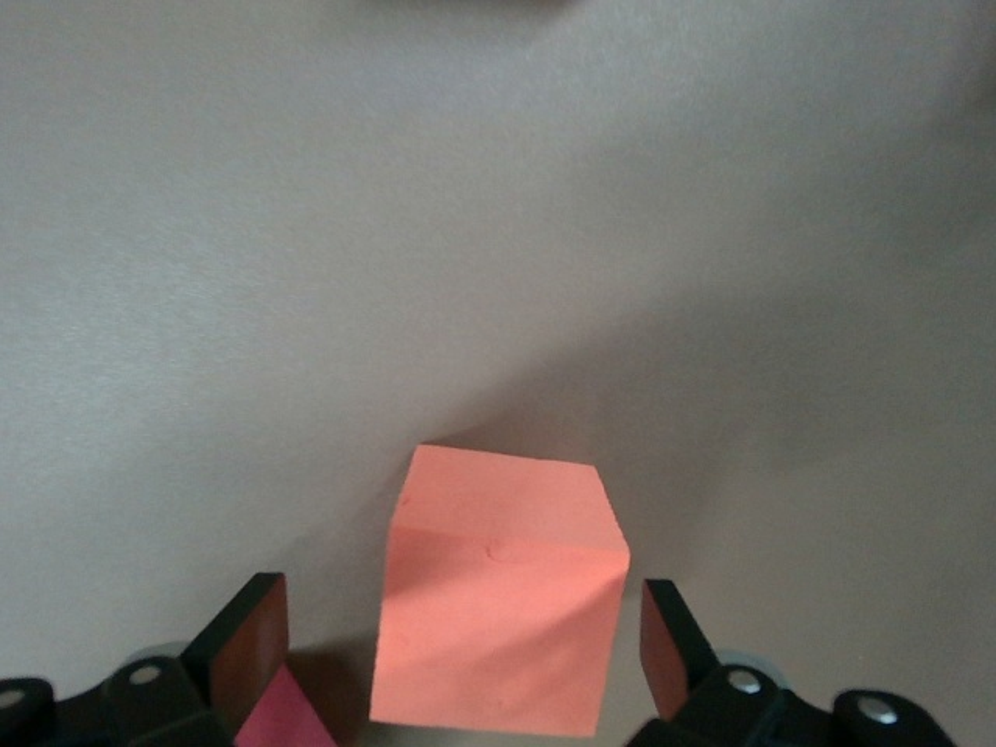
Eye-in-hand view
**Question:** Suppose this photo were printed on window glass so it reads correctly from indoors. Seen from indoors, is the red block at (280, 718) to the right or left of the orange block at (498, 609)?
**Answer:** left

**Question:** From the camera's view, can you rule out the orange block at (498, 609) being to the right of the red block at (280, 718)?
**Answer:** no

